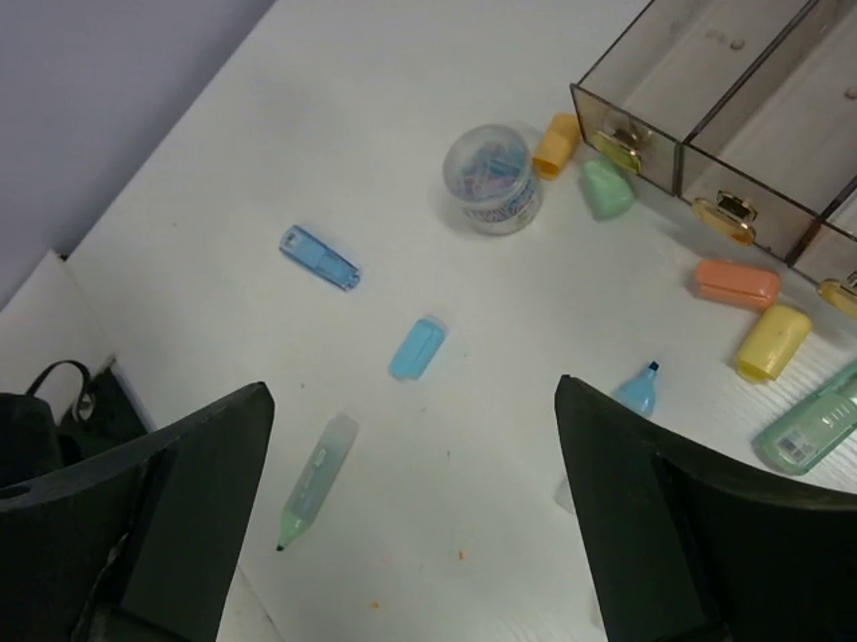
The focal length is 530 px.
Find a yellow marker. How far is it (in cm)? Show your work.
Pixel: (781, 331)
Edge pixels: (746, 379), (795, 311)
Apparent size = sqrt((795 - 746)**2 + (379 - 311)**2) = 84 px
Real size ~ 4.6 cm
Distance from the camera = focal length * real size / apparent size = 530 * 4.6 / 84 = 29.0 cm
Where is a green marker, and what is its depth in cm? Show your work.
Pixel: (304, 502)
Edge pixels: (280, 550), (348, 418)
Apparent size = sqrt((348 - 280)**2 + (550 - 418)**2) = 148 px
Real size ~ 10.8 cm
Distance from the camera = focal length * real size / apparent size = 530 * 10.8 / 148 = 38.7 cm
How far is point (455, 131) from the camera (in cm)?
42.5
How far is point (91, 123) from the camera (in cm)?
53.4
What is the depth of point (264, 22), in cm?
54.7
